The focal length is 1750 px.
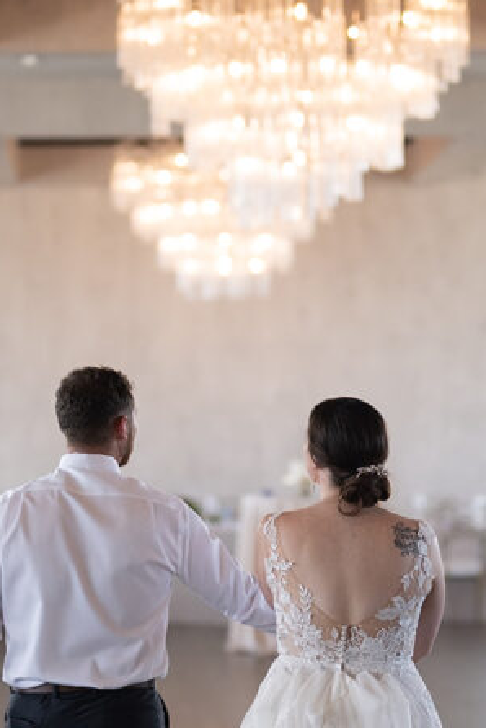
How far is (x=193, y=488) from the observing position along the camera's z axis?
17466 millimetres

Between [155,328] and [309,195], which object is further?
[155,328]

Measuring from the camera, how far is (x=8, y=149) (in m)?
15.3

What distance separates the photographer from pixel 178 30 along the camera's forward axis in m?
9.28

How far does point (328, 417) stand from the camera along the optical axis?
12.9 feet

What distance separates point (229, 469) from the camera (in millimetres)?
17461

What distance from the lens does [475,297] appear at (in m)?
17.4

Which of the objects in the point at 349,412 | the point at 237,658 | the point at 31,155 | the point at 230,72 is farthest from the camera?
the point at 31,155

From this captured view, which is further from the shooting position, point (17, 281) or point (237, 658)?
point (17, 281)

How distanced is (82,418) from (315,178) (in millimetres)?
6353

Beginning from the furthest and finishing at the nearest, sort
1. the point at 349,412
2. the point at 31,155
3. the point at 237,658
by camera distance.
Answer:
1. the point at 31,155
2. the point at 237,658
3. the point at 349,412

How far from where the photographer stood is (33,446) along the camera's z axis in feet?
56.9

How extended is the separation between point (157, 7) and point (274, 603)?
5.87 metres

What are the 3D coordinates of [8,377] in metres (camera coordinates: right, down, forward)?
(-2.32, 0.14, 17.33)

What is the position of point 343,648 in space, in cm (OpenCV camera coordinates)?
(23, 64, 393)

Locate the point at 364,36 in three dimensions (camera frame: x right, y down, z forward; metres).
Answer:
(0.64, -1.72, 9.28)

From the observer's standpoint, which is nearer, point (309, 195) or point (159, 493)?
point (159, 493)

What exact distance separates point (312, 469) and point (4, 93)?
10213mm

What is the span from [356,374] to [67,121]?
189 inches

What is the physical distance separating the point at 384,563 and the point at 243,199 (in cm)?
645

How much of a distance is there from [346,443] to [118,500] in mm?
538

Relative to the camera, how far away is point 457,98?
13640mm

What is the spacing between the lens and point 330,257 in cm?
1751
